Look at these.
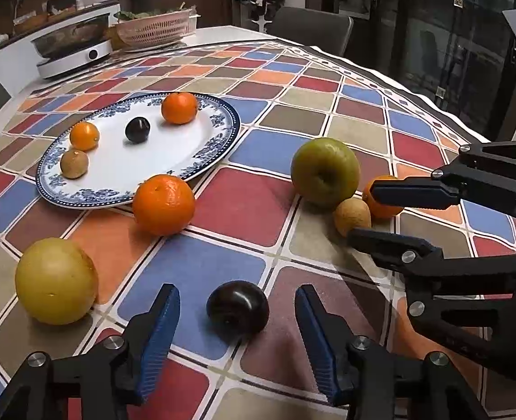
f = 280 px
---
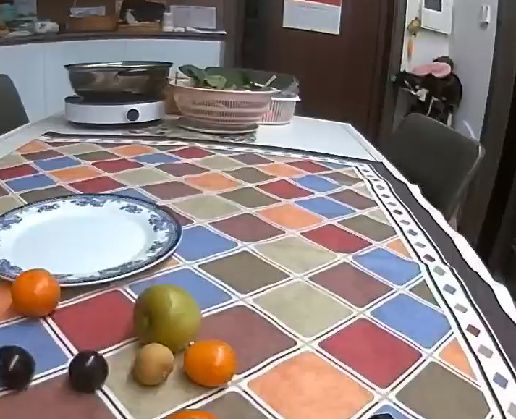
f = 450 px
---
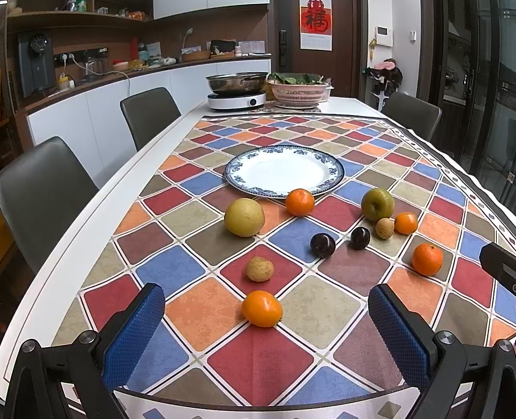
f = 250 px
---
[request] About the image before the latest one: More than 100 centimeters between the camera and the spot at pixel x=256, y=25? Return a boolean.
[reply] true
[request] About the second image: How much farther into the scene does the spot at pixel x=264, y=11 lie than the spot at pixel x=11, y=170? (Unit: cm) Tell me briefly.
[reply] 175.0 centimeters.
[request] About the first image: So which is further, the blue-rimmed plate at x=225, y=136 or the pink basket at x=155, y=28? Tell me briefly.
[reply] Looks like the pink basket.
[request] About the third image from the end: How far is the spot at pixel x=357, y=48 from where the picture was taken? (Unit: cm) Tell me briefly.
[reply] 151.8 centimeters or so.
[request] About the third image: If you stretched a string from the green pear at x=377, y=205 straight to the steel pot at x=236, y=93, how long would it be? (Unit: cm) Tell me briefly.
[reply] Roughly 80.9 centimeters.
